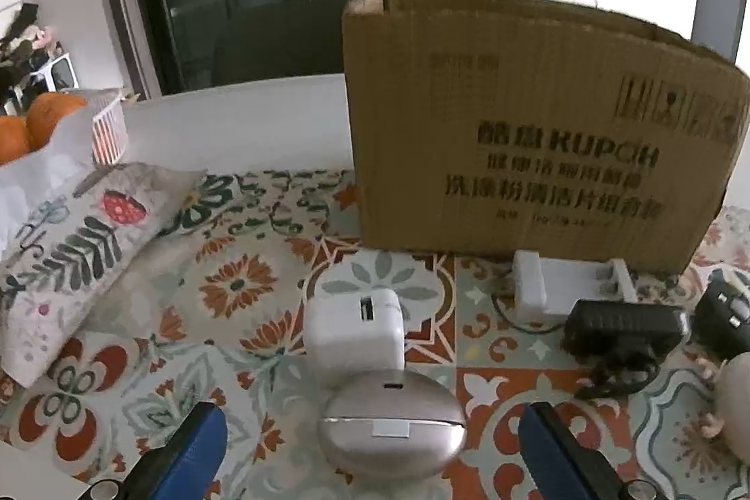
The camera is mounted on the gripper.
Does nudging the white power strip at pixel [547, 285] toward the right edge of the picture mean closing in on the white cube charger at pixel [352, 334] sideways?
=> no
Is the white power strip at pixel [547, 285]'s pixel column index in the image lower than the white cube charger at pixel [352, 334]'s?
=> no
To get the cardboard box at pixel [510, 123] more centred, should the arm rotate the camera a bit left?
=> no
